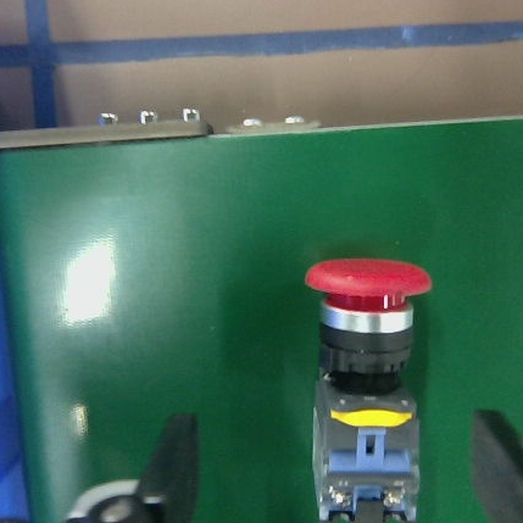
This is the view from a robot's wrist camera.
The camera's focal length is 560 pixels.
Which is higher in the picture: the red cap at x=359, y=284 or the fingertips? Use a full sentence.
In the picture, the red cap at x=359, y=284 appears higher than the fingertips.
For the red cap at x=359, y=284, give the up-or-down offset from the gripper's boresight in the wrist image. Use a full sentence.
For the arm to point straight at the red cap at x=359, y=284, its up/down shift in the gripper's own frame is 1.5in up.
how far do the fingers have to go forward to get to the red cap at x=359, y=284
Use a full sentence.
Along the gripper's pointing direction, the red cap at x=359, y=284 lies ahead of the fingertips by 1.1in.
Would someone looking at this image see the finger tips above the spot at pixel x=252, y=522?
Yes.
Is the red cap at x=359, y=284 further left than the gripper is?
no
